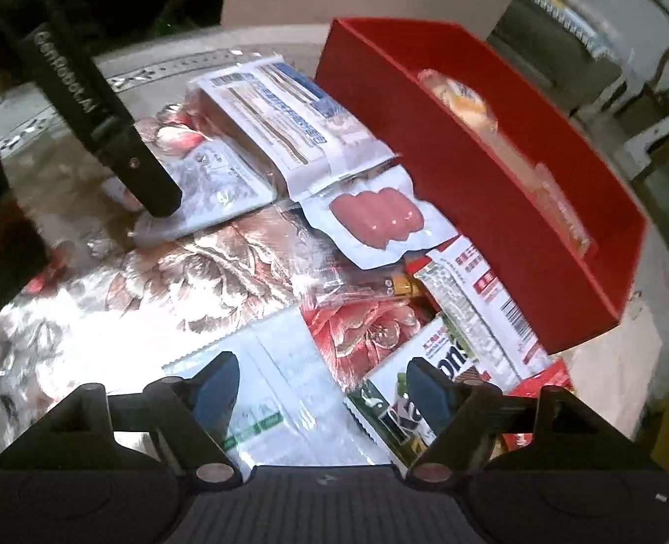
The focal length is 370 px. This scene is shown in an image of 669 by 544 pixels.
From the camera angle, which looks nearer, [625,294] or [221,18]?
[625,294]

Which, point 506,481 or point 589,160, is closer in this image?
point 506,481

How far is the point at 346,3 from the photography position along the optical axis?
385mm

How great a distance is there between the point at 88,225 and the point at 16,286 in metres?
0.058

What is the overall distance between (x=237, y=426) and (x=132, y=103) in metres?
0.248

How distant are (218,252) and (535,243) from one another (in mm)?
182

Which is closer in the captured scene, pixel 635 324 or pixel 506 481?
pixel 506 481

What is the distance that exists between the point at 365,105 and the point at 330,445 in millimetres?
216

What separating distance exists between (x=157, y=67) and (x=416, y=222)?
0.857 feet

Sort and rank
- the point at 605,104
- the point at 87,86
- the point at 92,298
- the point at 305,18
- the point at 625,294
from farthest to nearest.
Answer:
the point at 605,104 → the point at 305,18 → the point at 625,294 → the point at 92,298 → the point at 87,86

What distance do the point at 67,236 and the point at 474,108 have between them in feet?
0.988

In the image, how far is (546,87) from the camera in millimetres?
677

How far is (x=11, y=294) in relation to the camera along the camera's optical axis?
0.145 meters

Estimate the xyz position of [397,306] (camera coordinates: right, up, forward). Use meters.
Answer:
(0.035, -0.019, 0.206)

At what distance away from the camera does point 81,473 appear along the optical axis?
0.045 meters

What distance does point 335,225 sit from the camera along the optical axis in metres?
0.206

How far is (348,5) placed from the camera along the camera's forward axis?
38.8cm

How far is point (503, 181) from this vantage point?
19.5 cm

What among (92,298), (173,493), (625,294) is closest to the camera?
(173,493)

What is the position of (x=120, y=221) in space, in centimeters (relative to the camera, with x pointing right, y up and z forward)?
(-12.3, 3.0, 18.6)

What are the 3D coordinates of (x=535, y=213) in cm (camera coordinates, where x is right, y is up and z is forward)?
(11.5, 3.4, 18.6)

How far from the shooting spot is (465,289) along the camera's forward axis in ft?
0.707

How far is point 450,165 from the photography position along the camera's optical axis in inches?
8.56
